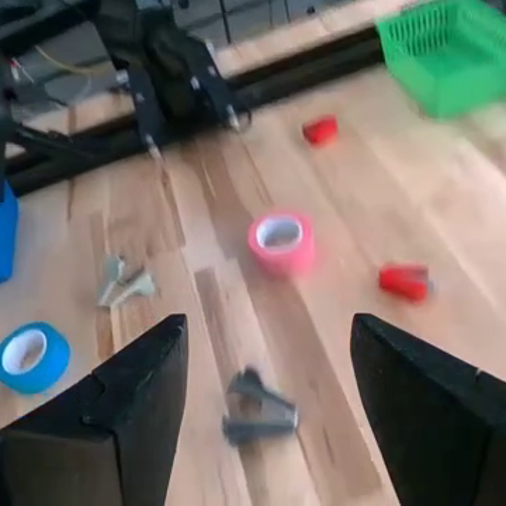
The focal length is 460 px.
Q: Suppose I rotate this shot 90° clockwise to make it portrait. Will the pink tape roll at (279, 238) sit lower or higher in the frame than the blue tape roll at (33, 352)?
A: lower
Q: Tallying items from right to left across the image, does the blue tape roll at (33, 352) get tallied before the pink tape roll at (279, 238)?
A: no
